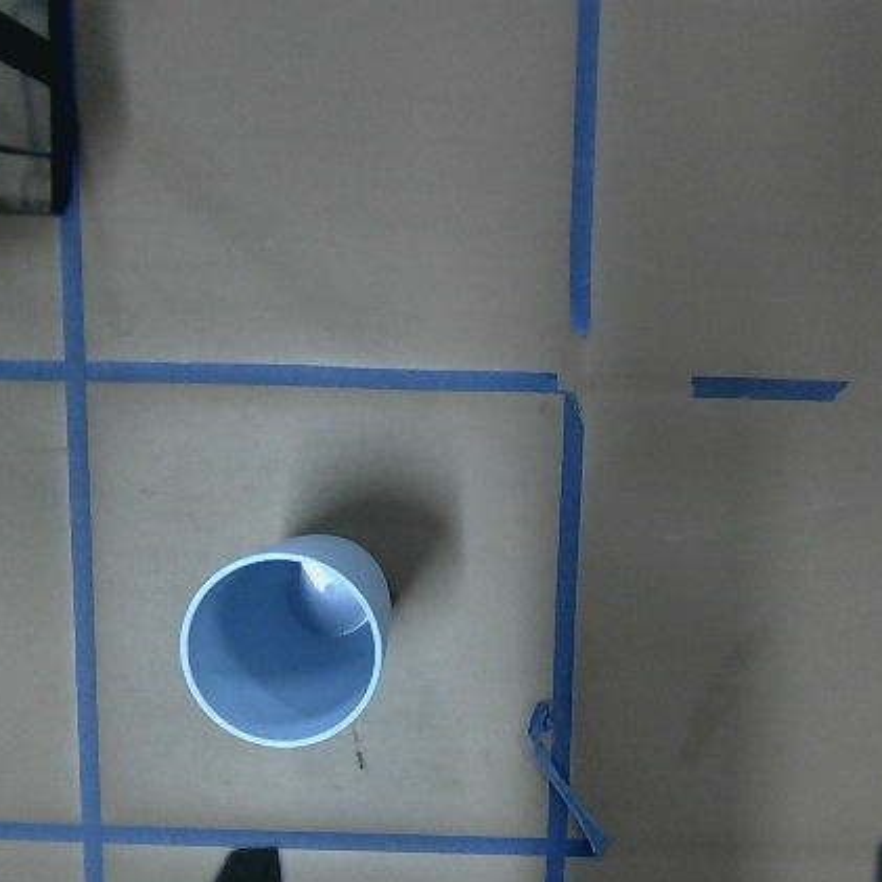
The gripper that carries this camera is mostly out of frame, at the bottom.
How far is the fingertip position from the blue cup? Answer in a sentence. The blue cup is located 335 mm from the end effector's fingertips.
